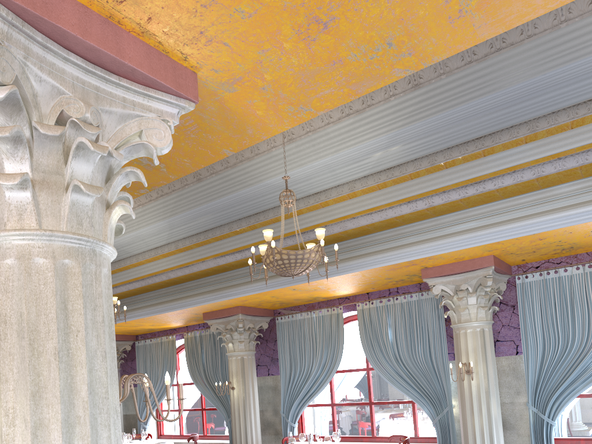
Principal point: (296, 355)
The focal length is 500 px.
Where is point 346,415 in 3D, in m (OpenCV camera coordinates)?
(1.03, 1.23, 10.08)

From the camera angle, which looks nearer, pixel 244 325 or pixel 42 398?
pixel 42 398

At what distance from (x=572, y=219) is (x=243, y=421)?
264 inches

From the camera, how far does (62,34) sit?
6.32 ft

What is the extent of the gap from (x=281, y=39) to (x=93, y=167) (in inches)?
40.7

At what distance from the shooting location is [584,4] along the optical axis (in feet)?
14.2

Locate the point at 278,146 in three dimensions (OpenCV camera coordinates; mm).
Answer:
(-221, -2699, 6408)

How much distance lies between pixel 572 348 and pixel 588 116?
333 centimetres

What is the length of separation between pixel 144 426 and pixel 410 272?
8406 mm

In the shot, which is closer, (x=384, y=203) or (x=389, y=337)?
(x=384, y=203)

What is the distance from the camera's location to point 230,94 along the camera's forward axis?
2.65 m

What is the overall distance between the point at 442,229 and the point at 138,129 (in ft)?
16.9

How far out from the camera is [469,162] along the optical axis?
5.75m

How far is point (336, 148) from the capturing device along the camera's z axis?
19.9 ft

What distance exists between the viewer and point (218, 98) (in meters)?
2.68

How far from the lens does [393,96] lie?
5.45 m

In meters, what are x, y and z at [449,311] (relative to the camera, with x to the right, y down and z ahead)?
(2.30, -0.65, 7.43)

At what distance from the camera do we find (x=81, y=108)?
2.08 meters

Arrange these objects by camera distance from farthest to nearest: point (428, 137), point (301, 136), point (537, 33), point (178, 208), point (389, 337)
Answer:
point (389, 337) → point (178, 208) → point (301, 136) → point (428, 137) → point (537, 33)

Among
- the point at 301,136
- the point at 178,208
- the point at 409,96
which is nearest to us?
the point at 409,96

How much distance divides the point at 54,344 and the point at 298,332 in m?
8.09

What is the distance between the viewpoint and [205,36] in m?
2.20

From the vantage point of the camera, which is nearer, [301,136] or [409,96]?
[409,96]
